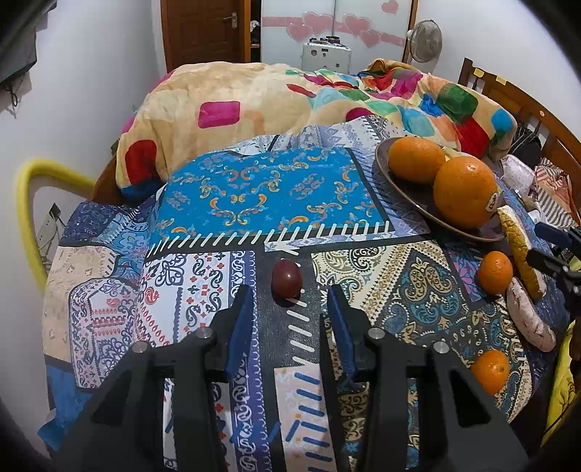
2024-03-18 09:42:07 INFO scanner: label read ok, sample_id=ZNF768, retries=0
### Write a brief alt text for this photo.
Gripper over a patchwork-covered table with fruit

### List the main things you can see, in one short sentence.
A patterned cloth holds a small dark red fruit-like object, a dark bowl of large orange fruit, and smaller orange fruit, with a colourful quilted cloth behind and a black gripper in front.

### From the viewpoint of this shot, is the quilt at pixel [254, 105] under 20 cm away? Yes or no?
No

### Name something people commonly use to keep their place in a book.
A bookmark

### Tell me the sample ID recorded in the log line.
ZNF768

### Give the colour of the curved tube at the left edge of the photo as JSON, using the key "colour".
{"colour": "yellow"}

